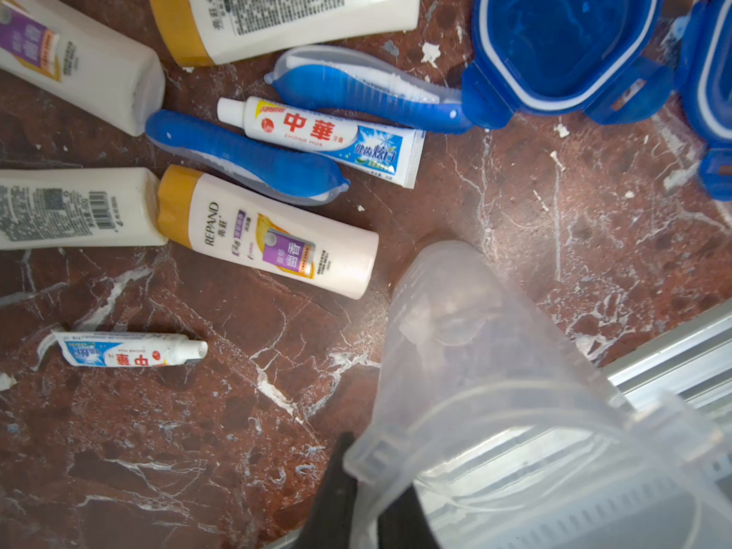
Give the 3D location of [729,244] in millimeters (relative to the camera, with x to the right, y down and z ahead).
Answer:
(221, -17, 186)

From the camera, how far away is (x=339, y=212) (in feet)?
0.61

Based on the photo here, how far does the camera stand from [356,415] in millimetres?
232

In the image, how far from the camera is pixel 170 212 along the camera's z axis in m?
0.17

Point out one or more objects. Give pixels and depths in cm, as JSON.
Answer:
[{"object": "brush", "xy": [242, 159], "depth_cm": 16.4}, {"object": "lone tube", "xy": [129, 353], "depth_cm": 20.3}]

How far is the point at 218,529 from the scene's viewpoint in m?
0.27

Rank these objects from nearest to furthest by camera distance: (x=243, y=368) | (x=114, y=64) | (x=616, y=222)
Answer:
(x=114, y=64), (x=616, y=222), (x=243, y=368)

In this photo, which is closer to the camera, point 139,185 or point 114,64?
point 114,64

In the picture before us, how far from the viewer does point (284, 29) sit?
0.14m

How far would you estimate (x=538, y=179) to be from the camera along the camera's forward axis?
178 mm

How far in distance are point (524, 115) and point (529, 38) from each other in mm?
34

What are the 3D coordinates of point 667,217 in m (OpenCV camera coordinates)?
(0.179, -0.032, 0.182)

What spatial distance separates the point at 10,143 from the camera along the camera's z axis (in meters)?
0.18

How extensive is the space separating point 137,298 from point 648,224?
12.85 inches

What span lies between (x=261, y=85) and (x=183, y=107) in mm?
46

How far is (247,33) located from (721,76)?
0.23 meters

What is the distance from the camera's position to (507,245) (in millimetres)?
190

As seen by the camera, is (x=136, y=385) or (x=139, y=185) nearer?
(x=139, y=185)
